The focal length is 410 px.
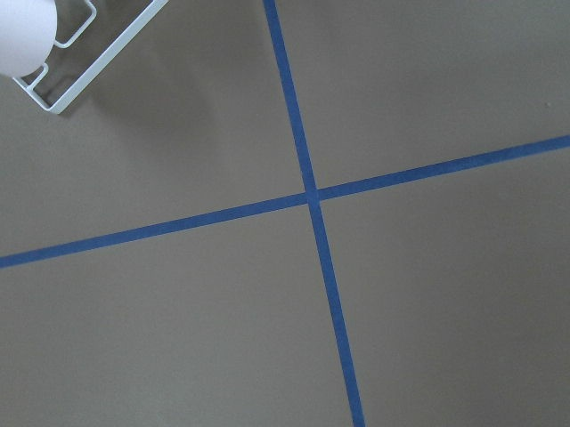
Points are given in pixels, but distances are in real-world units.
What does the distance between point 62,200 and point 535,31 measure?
0.435 m

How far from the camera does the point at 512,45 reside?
0.348 meters

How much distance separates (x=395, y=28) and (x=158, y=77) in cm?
21.0

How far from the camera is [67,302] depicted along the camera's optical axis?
37.2 centimetres

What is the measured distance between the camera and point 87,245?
0.370 m

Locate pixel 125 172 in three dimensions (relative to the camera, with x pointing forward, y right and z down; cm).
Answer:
(36.8, -14.2, -3.9)

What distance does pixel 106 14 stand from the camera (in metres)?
0.366

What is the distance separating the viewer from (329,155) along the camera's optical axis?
35.8 cm

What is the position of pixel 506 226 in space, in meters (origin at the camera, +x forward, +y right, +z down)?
(0.350, 0.187, 0.009)

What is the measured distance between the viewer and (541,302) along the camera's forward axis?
349 millimetres

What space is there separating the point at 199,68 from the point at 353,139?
0.487 feet

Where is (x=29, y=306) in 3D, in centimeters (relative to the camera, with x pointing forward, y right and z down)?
(37.4, -23.1, 8.2)

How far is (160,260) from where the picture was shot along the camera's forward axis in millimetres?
367

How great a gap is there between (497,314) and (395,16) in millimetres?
268

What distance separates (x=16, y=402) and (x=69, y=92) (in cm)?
28.6

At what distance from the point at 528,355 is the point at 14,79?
509 millimetres

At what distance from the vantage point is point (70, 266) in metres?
0.371

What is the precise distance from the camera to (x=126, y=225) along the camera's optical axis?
36.8 cm
